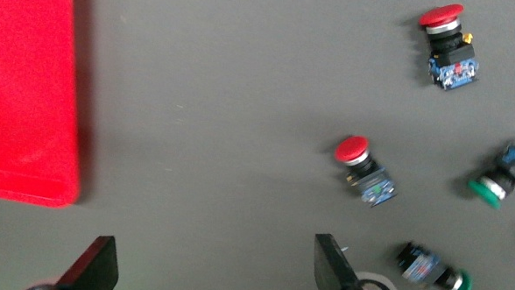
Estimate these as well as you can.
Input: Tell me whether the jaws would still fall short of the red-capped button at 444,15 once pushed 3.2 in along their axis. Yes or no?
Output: yes
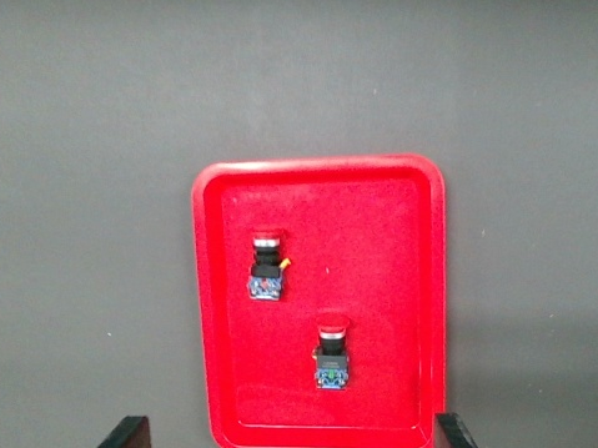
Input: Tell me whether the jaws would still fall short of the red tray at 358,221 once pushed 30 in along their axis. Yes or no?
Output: no
